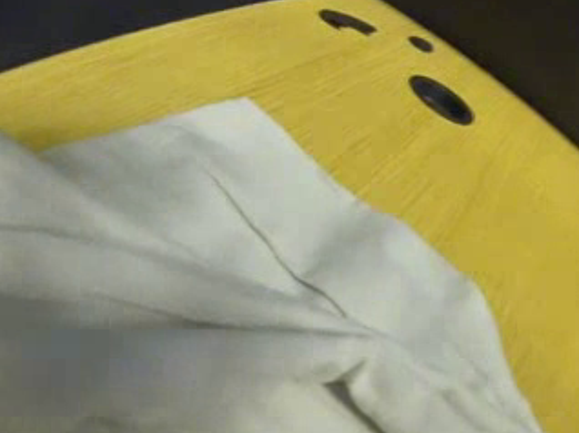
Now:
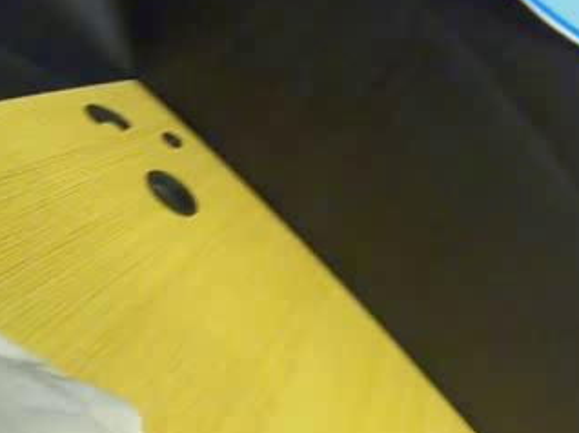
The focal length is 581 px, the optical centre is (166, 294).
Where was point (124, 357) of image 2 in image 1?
[449, 281]
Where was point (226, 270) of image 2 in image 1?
[520, 186]
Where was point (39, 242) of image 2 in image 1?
[321, 151]
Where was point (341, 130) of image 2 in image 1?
out of view
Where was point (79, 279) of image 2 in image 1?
[377, 190]
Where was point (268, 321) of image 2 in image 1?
[573, 240]
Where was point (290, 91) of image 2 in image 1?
out of view
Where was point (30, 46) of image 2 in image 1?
out of view
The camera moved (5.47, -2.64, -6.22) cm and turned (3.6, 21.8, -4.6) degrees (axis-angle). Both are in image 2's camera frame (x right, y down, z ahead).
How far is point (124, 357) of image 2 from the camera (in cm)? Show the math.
Match in image 1: (449, 281)
Lens distortion: too large to triangulate
Depth by eye: about 34.4 cm
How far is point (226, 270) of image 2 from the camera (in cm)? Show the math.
Match in image 1: (520, 186)
Lens distortion: too large to triangulate
Depth by eye: about 48.1 cm
